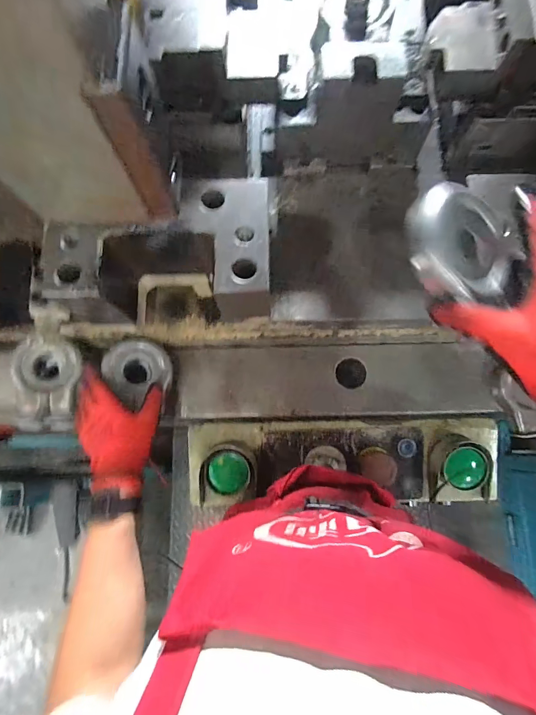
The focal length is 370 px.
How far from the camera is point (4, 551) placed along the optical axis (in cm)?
91.4

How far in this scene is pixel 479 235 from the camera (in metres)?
0.317

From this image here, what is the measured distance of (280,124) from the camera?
0.474 m

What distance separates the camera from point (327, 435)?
1.923 feet

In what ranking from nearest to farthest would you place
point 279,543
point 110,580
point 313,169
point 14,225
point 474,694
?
point 474,694
point 279,543
point 110,580
point 313,169
point 14,225

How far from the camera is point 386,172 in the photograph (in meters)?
0.509

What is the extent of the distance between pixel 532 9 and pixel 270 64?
280 mm

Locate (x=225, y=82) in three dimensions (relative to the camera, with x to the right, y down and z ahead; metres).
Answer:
(-0.047, -0.313, 0.432)

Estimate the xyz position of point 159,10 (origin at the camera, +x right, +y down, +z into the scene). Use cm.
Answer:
(-11.4, -36.5, 40.4)

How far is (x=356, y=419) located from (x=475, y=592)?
1.184 ft

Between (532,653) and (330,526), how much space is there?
146 mm

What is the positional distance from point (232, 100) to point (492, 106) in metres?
0.303

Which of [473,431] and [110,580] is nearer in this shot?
[110,580]

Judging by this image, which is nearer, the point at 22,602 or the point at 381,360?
the point at 381,360

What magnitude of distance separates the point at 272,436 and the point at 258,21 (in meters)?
0.562

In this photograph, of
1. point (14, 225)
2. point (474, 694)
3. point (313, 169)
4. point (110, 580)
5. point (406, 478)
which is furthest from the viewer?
point (14, 225)

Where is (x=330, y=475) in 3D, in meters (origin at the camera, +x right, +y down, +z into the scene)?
(0.083, 0.156, 0.479)

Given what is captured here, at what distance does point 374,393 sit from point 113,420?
15.17 inches

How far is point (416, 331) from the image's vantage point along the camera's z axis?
567mm

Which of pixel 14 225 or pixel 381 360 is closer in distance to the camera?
pixel 381 360

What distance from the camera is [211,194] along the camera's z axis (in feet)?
1.334

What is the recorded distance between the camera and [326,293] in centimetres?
49.1

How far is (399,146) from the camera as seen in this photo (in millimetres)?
491
